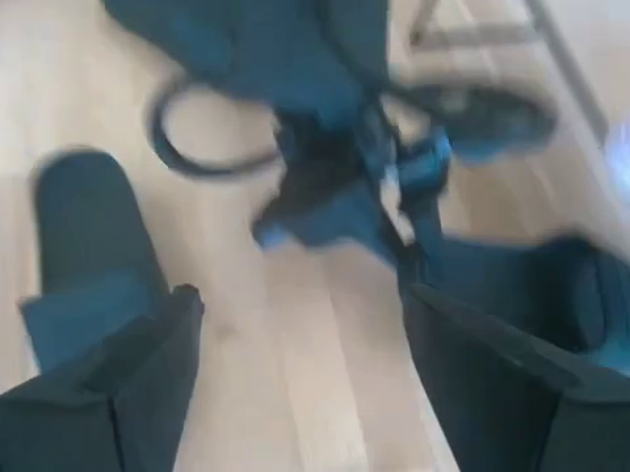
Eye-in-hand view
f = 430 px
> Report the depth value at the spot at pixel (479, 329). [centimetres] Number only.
8.3
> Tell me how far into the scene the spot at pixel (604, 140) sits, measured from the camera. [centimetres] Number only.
44.5
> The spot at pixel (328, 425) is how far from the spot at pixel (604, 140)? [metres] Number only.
0.380
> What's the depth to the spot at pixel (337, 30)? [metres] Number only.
0.168
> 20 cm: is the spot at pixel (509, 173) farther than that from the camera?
Yes
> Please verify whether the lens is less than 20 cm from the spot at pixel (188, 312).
Yes
